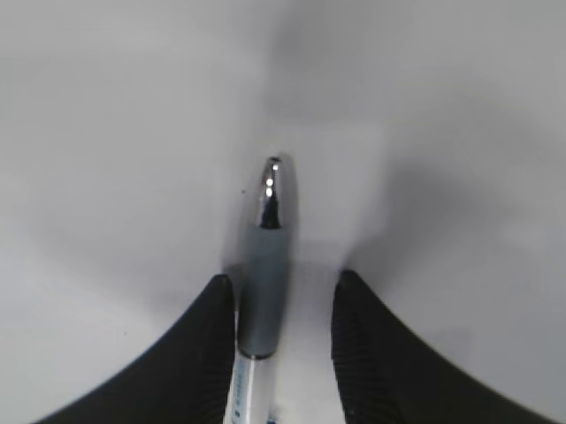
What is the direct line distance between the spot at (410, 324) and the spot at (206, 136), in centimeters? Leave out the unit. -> 7.5
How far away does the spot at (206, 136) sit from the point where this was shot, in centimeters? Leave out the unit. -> 10.5
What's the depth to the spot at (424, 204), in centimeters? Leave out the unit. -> 10.5
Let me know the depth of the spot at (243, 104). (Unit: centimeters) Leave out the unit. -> 10.1
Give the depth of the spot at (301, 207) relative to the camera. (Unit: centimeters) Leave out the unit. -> 11.0
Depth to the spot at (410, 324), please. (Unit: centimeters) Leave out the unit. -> 12.0
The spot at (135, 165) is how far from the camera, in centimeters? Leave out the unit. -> 11.1
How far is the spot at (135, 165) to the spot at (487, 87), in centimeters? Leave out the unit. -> 8.4
